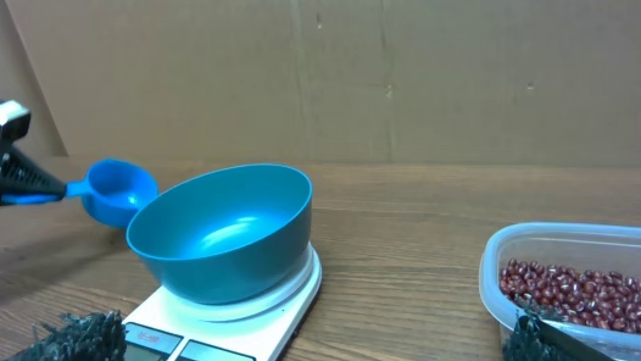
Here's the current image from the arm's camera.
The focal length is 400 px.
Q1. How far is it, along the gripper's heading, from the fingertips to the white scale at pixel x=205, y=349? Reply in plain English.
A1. That'd be 0.158 meters.

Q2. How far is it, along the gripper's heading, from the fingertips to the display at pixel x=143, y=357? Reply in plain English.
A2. That'd be 0.159 meters.

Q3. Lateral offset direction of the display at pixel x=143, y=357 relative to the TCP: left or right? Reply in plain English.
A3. Looks like left.

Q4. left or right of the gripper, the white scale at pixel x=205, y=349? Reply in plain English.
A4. I'm going with left.

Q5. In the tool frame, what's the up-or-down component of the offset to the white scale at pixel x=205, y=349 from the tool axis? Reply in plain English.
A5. You need 0.173 meters down.

